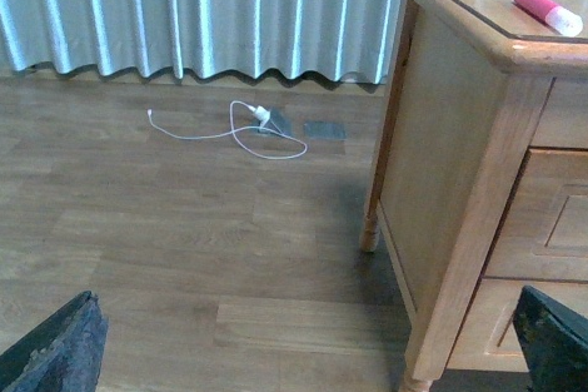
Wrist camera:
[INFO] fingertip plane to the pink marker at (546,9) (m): 0.369
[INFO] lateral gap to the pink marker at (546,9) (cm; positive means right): +23.7
